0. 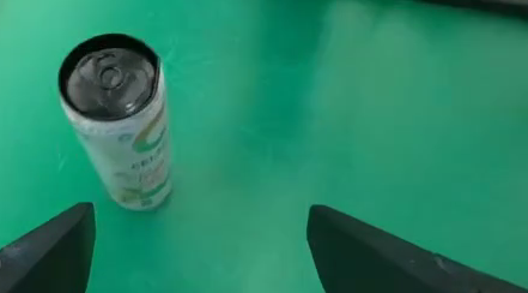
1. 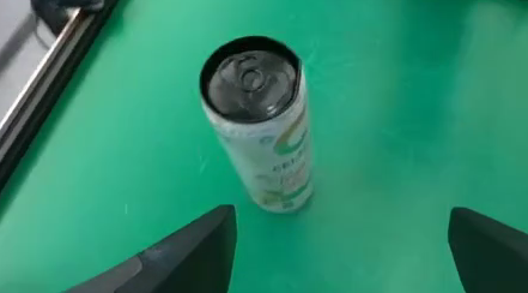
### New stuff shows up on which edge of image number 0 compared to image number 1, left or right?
right

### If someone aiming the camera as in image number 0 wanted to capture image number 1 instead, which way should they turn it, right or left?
left

